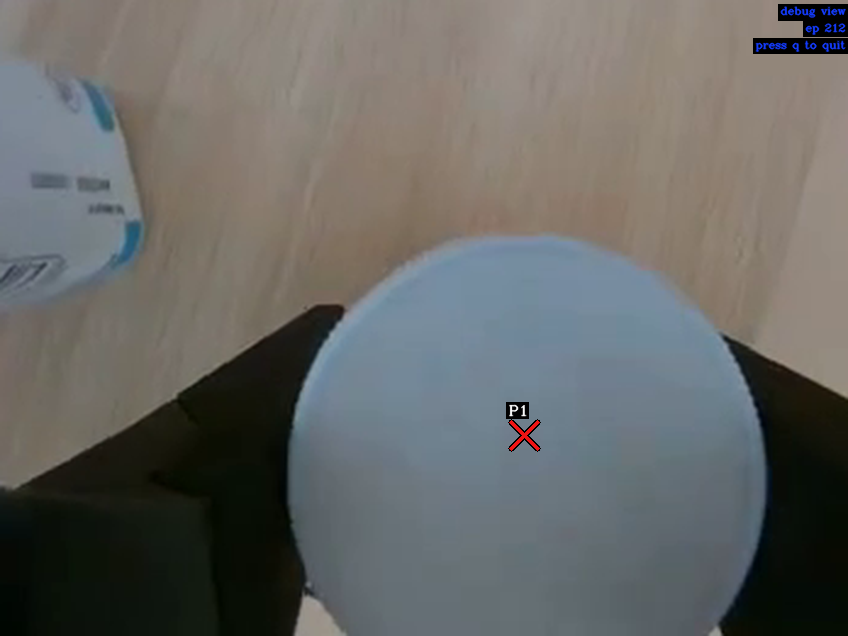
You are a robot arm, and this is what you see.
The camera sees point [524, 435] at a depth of seven centimetres.
